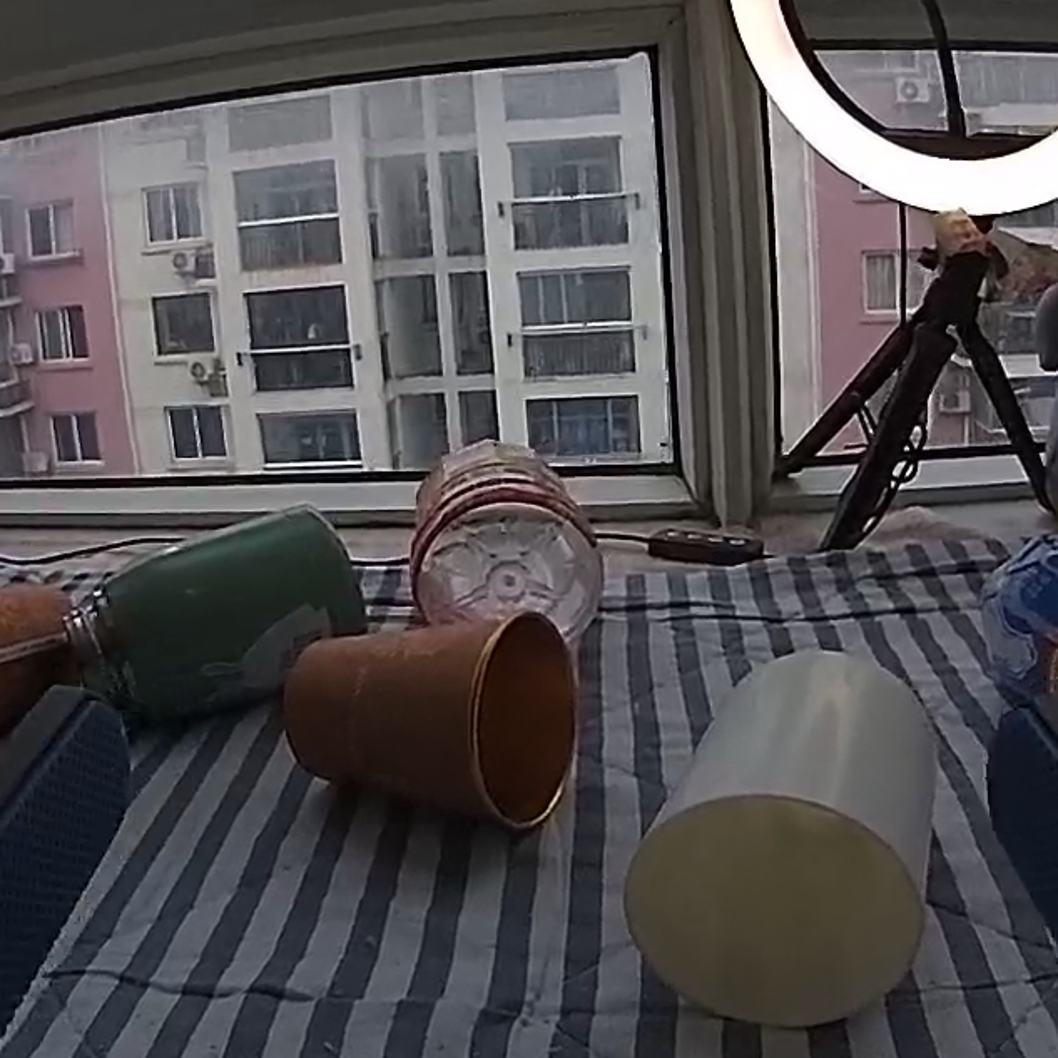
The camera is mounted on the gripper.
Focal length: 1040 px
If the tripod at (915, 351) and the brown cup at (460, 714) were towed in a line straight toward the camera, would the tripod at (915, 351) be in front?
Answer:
no
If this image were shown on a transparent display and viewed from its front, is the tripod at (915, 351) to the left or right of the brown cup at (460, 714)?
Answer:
right
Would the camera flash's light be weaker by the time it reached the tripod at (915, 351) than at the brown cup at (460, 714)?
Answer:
yes
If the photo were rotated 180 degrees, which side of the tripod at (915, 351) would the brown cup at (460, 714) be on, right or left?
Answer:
right
